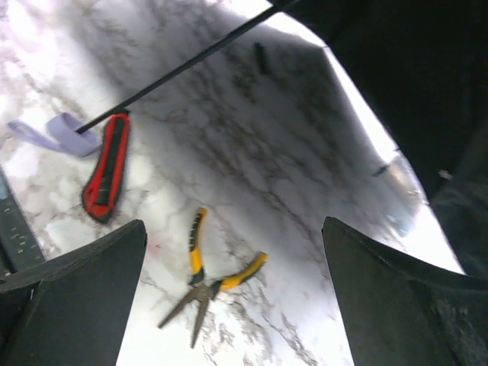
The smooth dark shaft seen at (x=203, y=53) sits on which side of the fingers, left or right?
Left

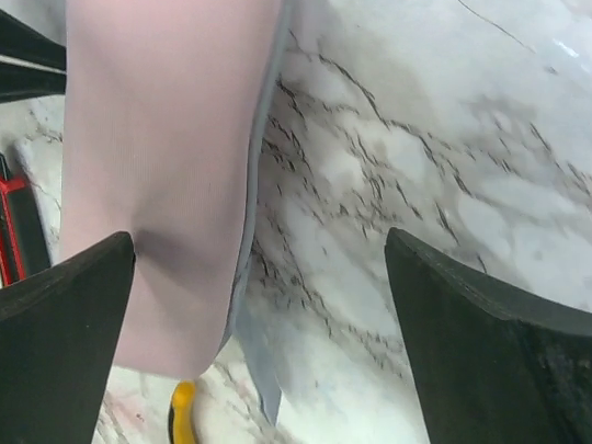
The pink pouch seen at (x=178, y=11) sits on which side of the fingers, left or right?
Left

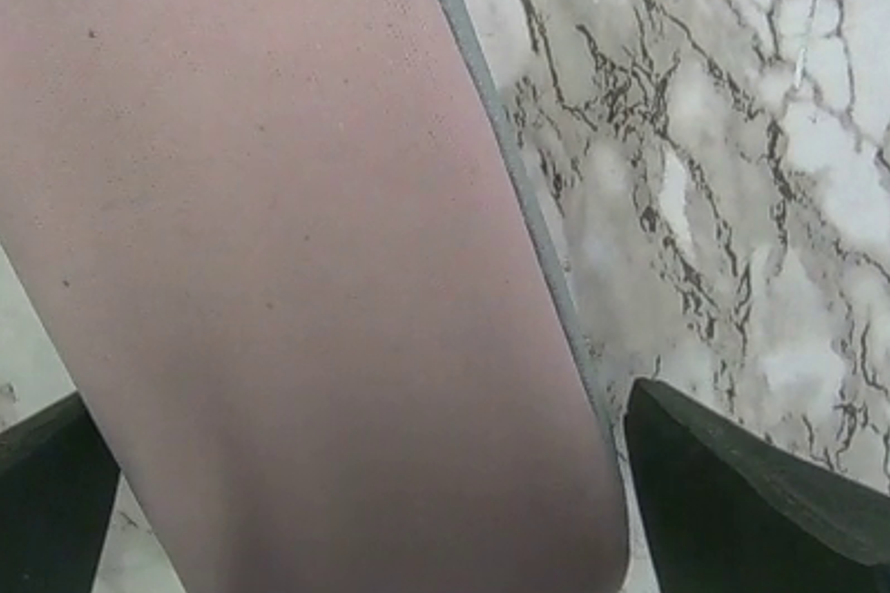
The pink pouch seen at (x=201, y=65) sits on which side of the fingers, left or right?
Left

